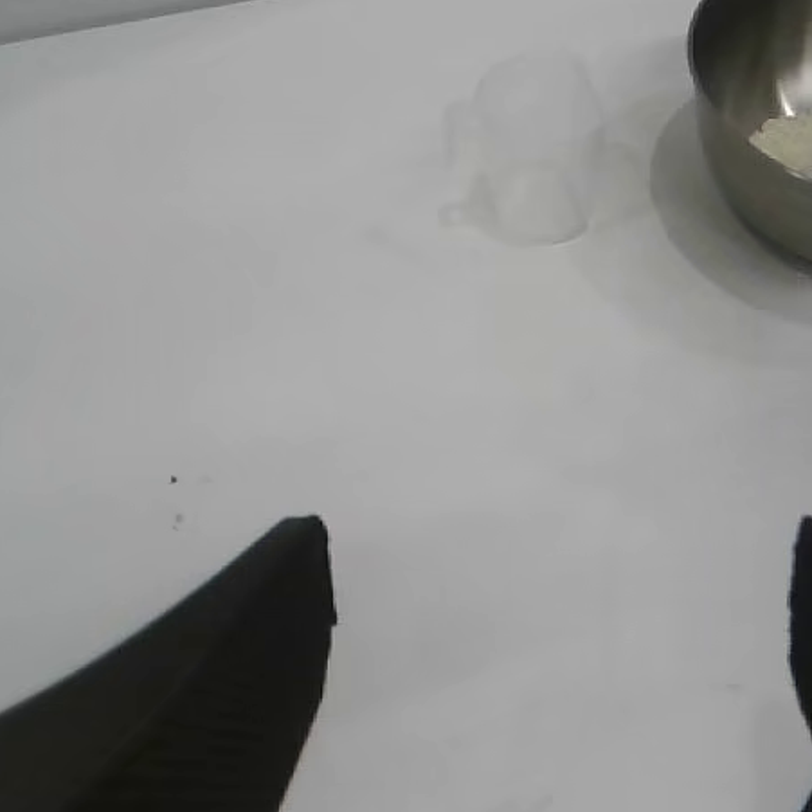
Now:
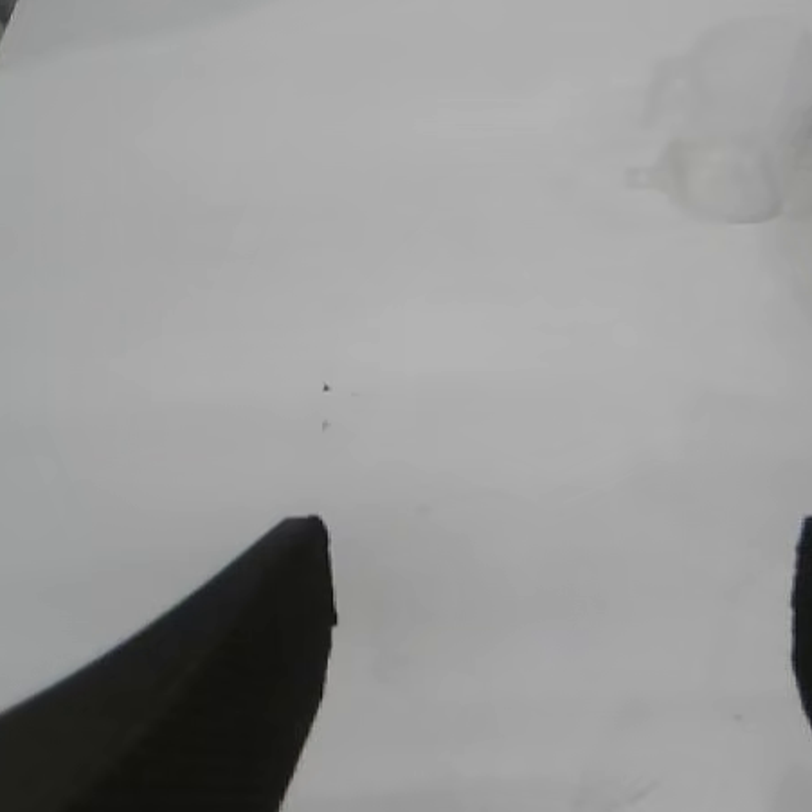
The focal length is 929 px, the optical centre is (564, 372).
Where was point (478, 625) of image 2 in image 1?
[376, 672]
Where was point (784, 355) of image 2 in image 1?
[613, 359]
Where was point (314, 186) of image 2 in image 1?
[128, 277]
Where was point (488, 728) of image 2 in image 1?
[404, 765]
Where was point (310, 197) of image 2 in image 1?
[126, 289]
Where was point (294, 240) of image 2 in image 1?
[117, 335]
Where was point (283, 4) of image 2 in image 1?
[59, 98]
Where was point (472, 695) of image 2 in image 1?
[383, 739]
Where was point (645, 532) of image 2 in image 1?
[517, 548]
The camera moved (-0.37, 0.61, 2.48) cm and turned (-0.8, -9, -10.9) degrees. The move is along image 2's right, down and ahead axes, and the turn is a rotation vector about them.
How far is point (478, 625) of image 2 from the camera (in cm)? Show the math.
Match in image 1: (376, 672)
Lens distortion: small
Corrected for the turn = (376, 672) rotated by (0.8, 9, 10.9) degrees = (474, 625)
Shift in x = 474 - 478 = -4 px, too small to triangulate
Estimated depth ≈ 34.4 cm
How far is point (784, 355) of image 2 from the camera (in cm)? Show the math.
Match in image 1: (613, 359)
Lens distortion: small
Corrected for the turn = (613, 359) rotated by (0.8, 9, 10.9) degrees = (764, 369)
Shift in x = 764 - 784 = -20 px
Pixels from centre = 764 - 564 = 200 px
Depth = (focal length × move right - pixels from centre × move ahead) / shift = (929 × (-0.37) - 200 × 2.48) / (-20) = (-343.73 - 496) / (-20) = -839.73 / (-20) = 42.0 cm
